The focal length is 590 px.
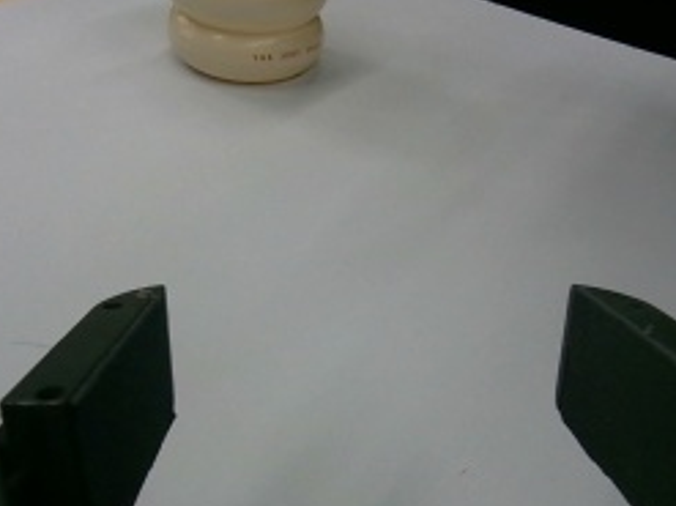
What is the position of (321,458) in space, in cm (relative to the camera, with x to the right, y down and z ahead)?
(-0.5, 6.8, 19.2)

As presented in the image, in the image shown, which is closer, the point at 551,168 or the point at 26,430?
the point at 26,430

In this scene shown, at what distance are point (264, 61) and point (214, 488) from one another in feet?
0.855

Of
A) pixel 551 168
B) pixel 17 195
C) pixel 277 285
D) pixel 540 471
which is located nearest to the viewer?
pixel 540 471

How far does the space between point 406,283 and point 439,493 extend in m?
0.097

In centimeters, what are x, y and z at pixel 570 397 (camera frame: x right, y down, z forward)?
(4.4, 2.7, 11.1)

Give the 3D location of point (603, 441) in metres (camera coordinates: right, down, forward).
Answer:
(0.042, 0.030, 0.094)

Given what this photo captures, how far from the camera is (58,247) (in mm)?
249

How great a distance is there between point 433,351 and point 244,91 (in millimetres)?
219

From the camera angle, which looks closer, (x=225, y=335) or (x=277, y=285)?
(x=225, y=335)

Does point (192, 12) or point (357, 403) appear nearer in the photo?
point (357, 403)

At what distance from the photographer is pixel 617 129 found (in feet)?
1.289

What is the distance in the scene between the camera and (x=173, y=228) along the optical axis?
0.267 m

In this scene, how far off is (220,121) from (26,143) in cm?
10.4

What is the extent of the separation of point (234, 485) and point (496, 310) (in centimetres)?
13.4

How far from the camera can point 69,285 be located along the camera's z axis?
23.4 cm

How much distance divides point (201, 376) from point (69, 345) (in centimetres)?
13.7

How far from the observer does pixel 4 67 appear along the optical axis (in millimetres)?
360

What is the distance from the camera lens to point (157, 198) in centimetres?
28.3

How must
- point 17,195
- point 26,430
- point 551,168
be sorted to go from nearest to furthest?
point 26,430 < point 17,195 < point 551,168

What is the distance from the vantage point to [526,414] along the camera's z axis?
8.52 inches

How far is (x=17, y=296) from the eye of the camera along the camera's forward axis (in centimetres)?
22.6

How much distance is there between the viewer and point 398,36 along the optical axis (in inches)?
18.19
